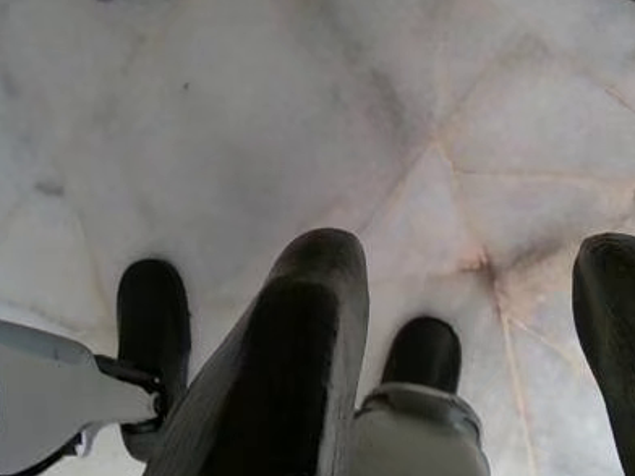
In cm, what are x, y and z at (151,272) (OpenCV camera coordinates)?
(-16.5, 3.4, 67.6)

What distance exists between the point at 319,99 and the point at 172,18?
0.608 ft

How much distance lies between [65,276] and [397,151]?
369 millimetres

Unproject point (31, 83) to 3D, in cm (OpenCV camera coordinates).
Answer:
(-30.8, -16.8, 72.7)

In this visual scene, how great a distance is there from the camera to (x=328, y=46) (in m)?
0.675

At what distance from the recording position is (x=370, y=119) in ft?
2.176

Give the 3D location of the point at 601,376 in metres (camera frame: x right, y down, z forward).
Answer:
(0.040, 0.020, 0.090)

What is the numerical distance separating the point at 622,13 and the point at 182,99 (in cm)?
46.4

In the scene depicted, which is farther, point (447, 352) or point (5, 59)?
point (5, 59)

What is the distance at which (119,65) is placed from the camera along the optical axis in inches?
28.01

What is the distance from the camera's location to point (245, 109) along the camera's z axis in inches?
26.97

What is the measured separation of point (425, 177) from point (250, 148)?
7.20 inches

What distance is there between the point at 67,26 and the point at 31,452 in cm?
48.5

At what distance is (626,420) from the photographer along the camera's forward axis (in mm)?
80

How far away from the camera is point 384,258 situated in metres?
0.654

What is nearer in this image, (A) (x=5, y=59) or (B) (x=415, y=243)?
(B) (x=415, y=243)

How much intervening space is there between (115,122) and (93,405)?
32.7cm

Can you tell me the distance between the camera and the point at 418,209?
650 mm

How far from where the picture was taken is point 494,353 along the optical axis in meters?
0.628

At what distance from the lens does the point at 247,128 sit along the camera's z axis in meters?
0.684
